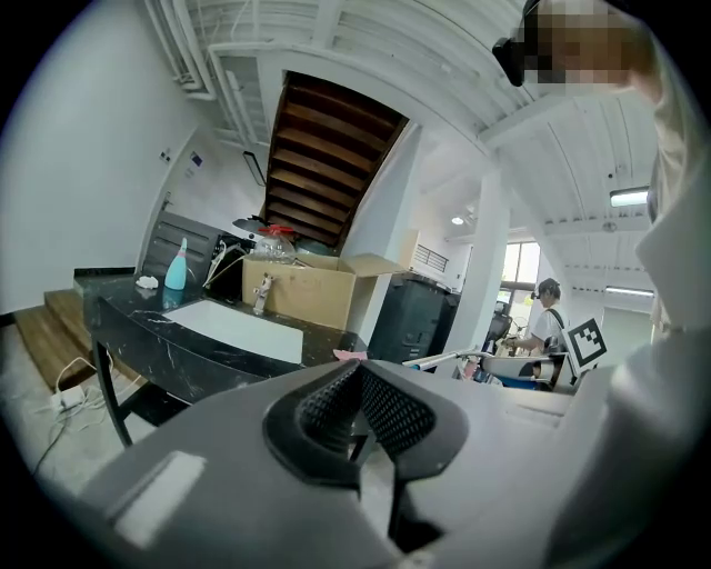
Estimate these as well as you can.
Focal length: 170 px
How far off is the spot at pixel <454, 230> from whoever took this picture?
433.0cm.
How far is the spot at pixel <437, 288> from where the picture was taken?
127.4cm.
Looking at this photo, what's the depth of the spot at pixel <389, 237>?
112.5cm.
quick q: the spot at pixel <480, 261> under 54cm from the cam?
No.
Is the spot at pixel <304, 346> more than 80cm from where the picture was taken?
No.
